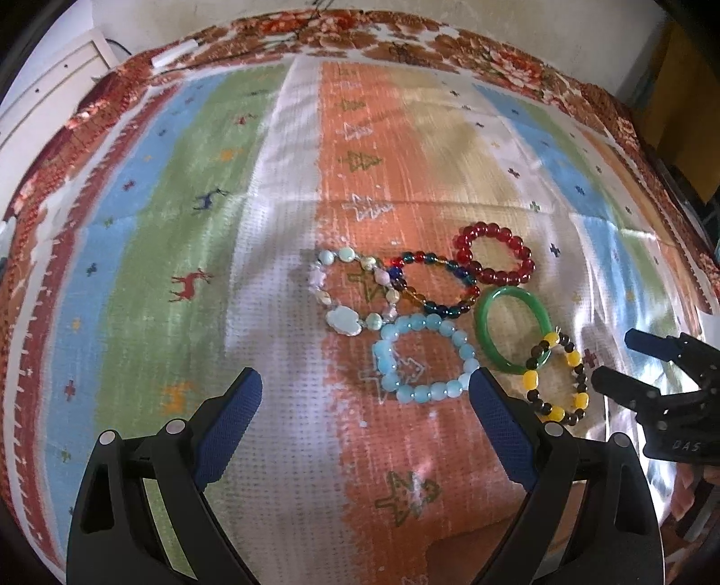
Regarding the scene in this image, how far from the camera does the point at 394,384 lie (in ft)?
0.538

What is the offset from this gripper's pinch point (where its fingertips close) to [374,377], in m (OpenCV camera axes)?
(0.006, 0.015, 0.036)

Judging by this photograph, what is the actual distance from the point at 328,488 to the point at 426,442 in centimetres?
6.6

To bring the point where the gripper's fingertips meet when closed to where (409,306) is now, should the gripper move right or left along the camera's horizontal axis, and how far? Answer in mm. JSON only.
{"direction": "right", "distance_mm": 32}

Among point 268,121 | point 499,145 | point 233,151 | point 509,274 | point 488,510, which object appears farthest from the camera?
point 499,145

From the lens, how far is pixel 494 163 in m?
0.284

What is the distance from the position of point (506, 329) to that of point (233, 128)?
1.204 ft

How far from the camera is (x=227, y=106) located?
11.50 inches

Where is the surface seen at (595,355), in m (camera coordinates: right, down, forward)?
(0.218, 0.055, 0.190)

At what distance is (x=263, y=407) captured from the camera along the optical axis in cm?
14.7

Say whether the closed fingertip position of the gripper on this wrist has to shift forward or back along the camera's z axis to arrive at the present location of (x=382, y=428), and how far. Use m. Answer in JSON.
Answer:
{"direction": "forward", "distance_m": 0.022}

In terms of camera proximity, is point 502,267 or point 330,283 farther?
point 502,267

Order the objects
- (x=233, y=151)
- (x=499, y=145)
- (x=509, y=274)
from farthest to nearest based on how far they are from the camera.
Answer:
(x=499, y=145), (x=233, y=151), (x=509, y=274)

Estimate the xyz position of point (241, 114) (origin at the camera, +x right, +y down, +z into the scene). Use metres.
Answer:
(-0.164, -0.244, 0.283)

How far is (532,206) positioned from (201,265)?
0.330m

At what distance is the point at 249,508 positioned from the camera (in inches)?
4.57

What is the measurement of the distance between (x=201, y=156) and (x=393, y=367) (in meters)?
0.290

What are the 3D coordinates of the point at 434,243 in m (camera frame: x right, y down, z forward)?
(0.057, -0.044, 0.219)

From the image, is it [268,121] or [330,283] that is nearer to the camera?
[330,283]

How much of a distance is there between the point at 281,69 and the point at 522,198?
1.503 feet

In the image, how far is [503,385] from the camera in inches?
6.82

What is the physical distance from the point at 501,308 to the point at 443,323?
0.057m

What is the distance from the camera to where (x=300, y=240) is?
20.3cm

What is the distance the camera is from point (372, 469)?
0.140 m

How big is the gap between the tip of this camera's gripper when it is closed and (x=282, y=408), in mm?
60

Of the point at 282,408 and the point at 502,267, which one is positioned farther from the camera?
the point at 502,267

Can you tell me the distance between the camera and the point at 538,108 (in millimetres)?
456
